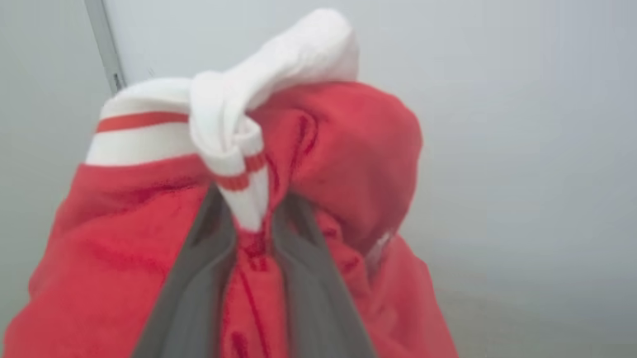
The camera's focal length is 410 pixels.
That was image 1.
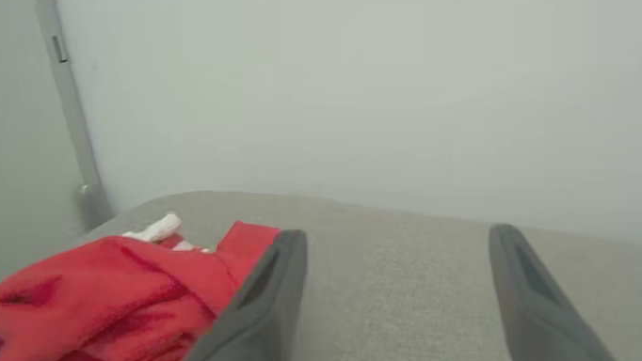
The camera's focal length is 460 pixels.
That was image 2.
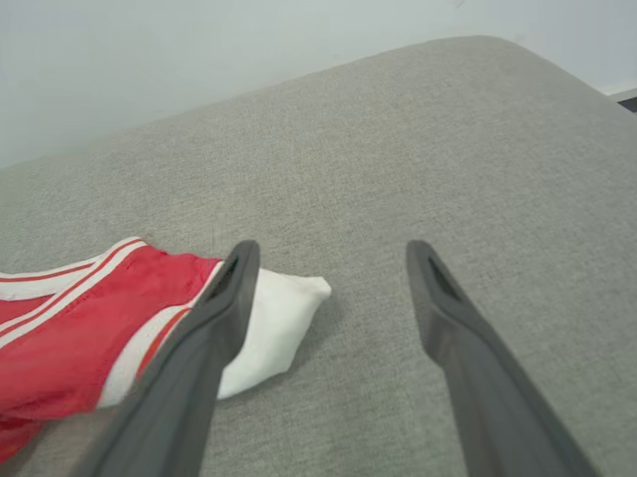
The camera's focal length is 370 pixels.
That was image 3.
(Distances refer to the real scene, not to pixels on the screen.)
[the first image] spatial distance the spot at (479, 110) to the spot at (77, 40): 0.551 metres
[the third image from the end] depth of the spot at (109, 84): 0.607 metres
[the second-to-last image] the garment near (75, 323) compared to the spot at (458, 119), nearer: the garment near (75, 323)
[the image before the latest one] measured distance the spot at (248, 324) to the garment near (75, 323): 0.169 metres
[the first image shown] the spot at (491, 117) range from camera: 0.473 metres
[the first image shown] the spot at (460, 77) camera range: 0.460 metres
